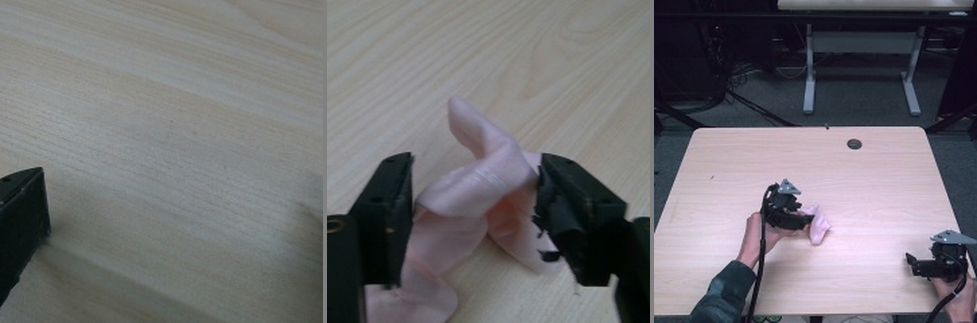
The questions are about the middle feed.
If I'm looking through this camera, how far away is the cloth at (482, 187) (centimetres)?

8.8 centimetres

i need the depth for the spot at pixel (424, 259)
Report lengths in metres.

0.128 metres

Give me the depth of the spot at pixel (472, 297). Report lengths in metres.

0.148 metres

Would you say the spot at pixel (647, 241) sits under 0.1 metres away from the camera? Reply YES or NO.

YES

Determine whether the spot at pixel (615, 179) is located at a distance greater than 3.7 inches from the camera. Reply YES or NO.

YES

